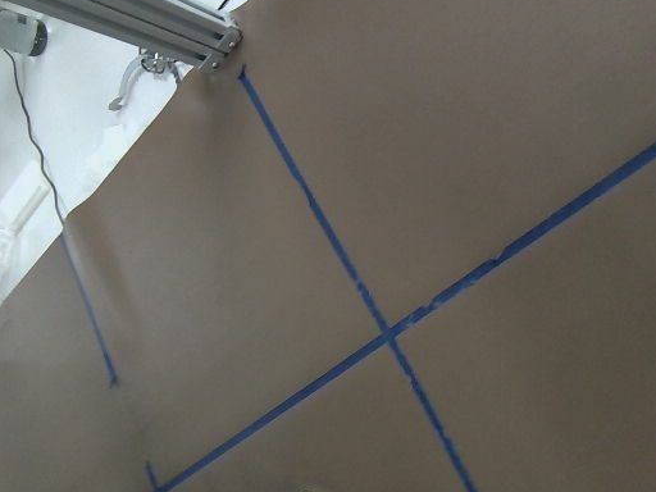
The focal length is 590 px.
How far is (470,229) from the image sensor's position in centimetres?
52.2

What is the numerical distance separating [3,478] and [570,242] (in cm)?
96.0

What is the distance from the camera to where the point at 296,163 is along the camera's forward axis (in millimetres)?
636

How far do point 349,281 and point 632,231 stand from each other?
0.263 meters

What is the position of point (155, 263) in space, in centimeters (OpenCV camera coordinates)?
(-22.0, 2.2, 76.7)

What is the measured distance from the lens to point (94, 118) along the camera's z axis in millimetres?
1018

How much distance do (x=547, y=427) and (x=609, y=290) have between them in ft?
0.406

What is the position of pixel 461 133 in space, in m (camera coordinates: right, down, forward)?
(0.120, -0.101, 0.528)

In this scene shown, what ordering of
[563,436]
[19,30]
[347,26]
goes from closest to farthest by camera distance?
[563,436]
[347,26]
[19,30]

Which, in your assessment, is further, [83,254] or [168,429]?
[83,254]

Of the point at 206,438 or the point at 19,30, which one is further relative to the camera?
the point at 19,30

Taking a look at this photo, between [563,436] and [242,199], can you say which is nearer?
[563,436]

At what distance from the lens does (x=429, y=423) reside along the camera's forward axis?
21.38 inches

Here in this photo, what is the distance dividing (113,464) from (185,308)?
10.18 inches

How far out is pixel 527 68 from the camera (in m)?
0.494

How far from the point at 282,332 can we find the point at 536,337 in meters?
0.274

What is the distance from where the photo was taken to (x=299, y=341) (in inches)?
24.86

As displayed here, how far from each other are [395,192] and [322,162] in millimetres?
94

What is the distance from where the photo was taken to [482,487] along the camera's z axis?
513 mm

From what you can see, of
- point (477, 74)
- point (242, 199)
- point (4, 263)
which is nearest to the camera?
point (477, 74)

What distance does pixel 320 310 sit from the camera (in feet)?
2.019

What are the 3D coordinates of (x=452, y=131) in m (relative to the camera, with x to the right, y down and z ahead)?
(0.113, -0.104, 0.533)

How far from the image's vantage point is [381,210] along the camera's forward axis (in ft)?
1.889
